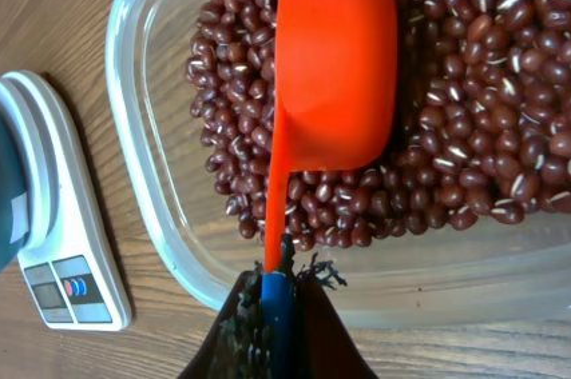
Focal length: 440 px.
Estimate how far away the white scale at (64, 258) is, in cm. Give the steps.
True size: about 21.2 cm
Edge pixels: (9, 73), (88, 330)
Size in the image = sqrt((88 - 9)^2 + (330 - 73)^2) = 269 px
Depth = focal length * true size / size in the image = 440 * 21.2 / 269 = 34.7 cm
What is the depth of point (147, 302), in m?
0.308
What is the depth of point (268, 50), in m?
0.134
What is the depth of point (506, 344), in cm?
15.2
